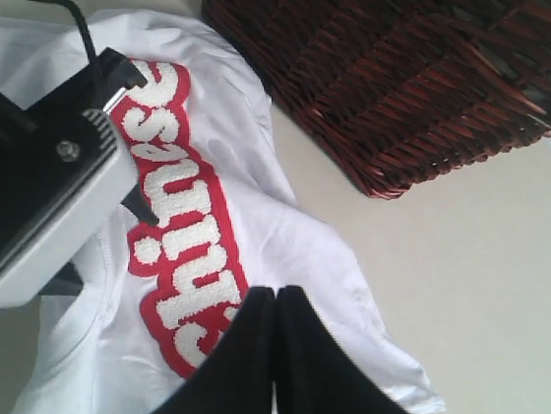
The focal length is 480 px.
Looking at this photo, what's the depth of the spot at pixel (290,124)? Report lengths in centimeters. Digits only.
48.7
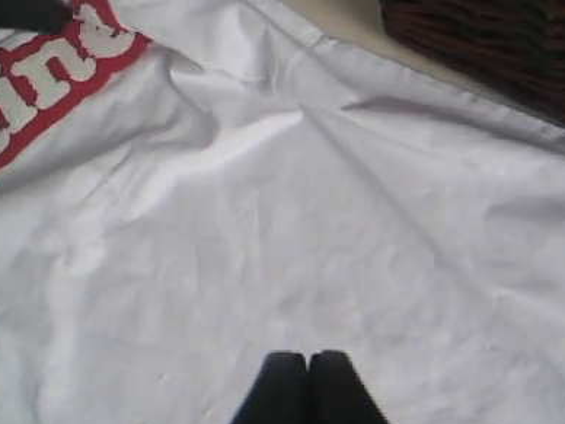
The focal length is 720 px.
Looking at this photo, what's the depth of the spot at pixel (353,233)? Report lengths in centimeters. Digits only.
39.6
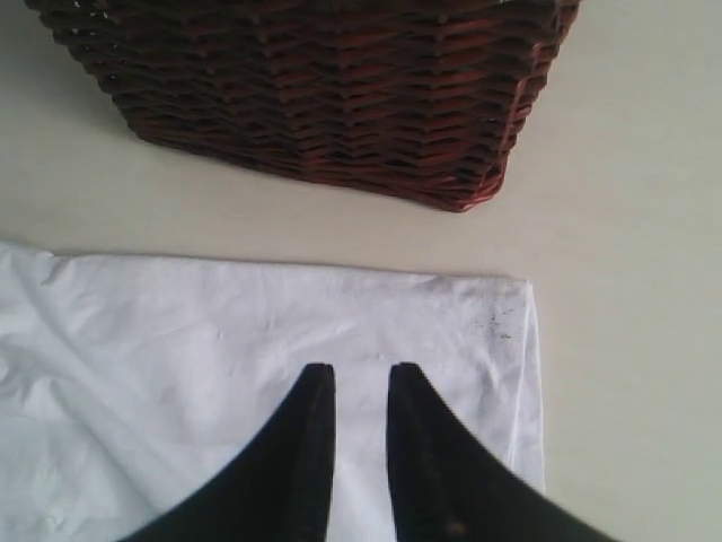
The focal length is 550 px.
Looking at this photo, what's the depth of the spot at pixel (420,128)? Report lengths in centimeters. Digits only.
30.3
